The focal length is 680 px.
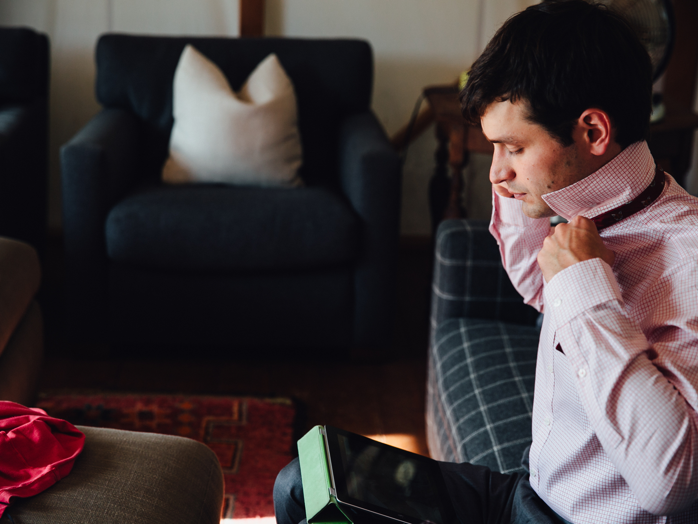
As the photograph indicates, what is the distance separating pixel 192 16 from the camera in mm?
2645

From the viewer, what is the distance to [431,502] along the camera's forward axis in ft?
2.91

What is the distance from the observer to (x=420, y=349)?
218cm

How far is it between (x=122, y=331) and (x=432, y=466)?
4.22ft

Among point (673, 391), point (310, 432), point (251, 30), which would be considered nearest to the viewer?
point (673, 391)

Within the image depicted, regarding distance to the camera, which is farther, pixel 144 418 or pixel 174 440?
pixel 144 418

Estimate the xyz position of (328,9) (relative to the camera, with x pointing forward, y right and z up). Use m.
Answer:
(2.67, -0.08, 0.99)

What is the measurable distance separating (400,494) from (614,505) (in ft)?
0.85

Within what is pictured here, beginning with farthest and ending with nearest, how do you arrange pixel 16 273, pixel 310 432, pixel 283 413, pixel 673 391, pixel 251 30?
pixel 251 30, pixel 283 413, pixel 16 273, pixel 310 432, pixel 673 391

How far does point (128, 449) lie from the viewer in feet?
3.40

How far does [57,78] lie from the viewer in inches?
106

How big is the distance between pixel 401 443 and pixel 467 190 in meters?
1.50

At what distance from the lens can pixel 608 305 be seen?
0.72m

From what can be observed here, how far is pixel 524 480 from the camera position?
96 cm

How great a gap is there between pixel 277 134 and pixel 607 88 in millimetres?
1498

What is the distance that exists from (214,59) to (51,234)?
3.63 ft

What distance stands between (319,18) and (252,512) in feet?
6.36

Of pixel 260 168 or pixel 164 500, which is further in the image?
pixel 260 168

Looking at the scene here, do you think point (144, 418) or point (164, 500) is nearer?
point (164, 500)

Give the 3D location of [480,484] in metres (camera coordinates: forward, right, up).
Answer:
(0.97, 0.19, -0.32)

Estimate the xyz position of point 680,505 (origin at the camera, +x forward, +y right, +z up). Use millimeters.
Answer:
(682, 333, -244)

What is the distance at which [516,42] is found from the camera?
780mm

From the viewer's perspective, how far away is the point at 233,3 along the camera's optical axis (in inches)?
104
